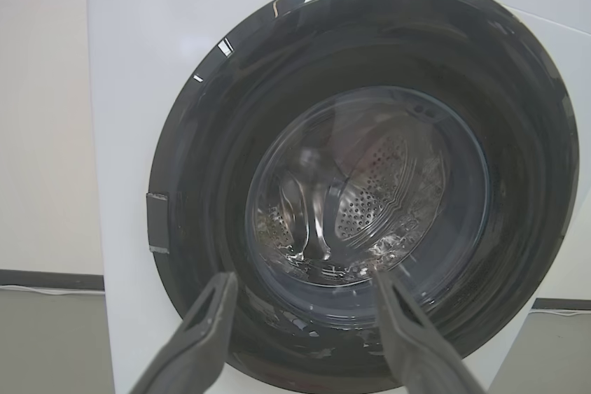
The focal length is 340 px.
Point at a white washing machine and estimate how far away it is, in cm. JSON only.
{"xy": [351, 134], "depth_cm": 38.7}
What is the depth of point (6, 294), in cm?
90.8
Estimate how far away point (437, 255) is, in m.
0.47
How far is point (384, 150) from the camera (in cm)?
40.5
